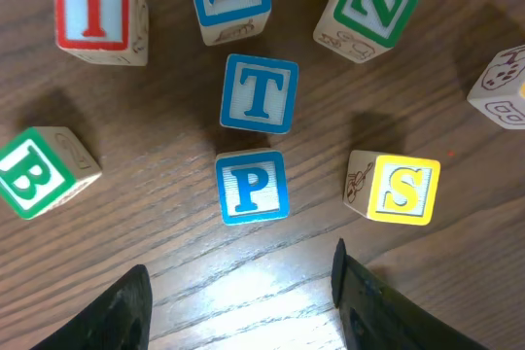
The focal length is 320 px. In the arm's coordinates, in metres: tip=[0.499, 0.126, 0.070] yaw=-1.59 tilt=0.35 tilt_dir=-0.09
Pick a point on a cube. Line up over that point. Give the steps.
Cube: pixel (43, 168)
Where the gripper would land: (233, 227)
Offset right in the image ≈ -0.080 m
Offset up in the image ≈ 0.032 m
Image right, in the arm's axes = (cos(yaw), sin(yaw)) = (cos(-1.59), sin(-1.59)) = (-0.019, -1.000)
Image up, in the arm's axes = (-sin(yaw), cos(yaw)) = (1.000, -0.019)
Move = offset right * image right + offset up * image up = -0.080 * (-0.019, -1.000) + 0.032 * (1.000, -0.019) = (0.034, 0.079) m
Target = tip + move = (0.499, 0.126) + (0.034, 0.079) = (0.533, 0.205) m
Length of the move = sqrt(0.034^2 + 0.079^2) = 0.086 m
Already lined up (within 0.02 m)? 0.086 >= 0.02, so no
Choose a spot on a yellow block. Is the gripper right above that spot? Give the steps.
Yellow block: pixel (404, 188)
Where the gripper would land: (233, 227)
Offset right in the image ≈ 0.076 m
Offset up in the image ≈ 0.024 m
Image right, in the arm's axes = (cos(yaw), sin(yaw)) = (cos(-1.59), sin(-1.59)) = (-0.019, -1.000)
Image up, in the arm's axes = (-sin(yaw), cos(yaw)) = (1.000, -0.019)
Move = offset right * image right + offset up * image up = 0.076 * (-0.019, -1.000) + 0.024 * (1.000, -0.019) = (0.023, -0.076) m
Target = tip + move = (0.499, 0.126) + (0.023, -0.076) = (0.522, 0.050) m
Length of the move = sqrt(0.023^2 + (-0.076)^2) = 0.079 m
Lined up (within 0.02 m)? 0.079 >= 0.02, so no
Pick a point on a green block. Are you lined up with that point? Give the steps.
Green block: pixel (378, 20)
Where the gripper would land: (233, 227)
Offset right in the image ≈ 0.059 m
Offset up in the image ≈ 0.094 m
Image right, in the arm's axes = (cos(yaw), sin(yaw)) = (cos(-1.59), sin(-1.59)) = (-0.019, -1.000)
Image up, in the arm's axes = (-sin(yaw), cos(yaw)) = (1.000, -0.019)
Move = offset right * image right + offset up * image up = 0.059 * (-0.019, -1.000) + 0.094 * (1.000, -0.019) = (0.093, -0.061) m
Target = tip + move = (0.499, 0.126) + (0.093, -0.061) = (0.592, 0.065) m
Length of the move = sqrt(0.093^2 + (-0.061)^2) = 0.111 m
Lined up (within 0.02 m)? 0.111 >= 0.02, so no
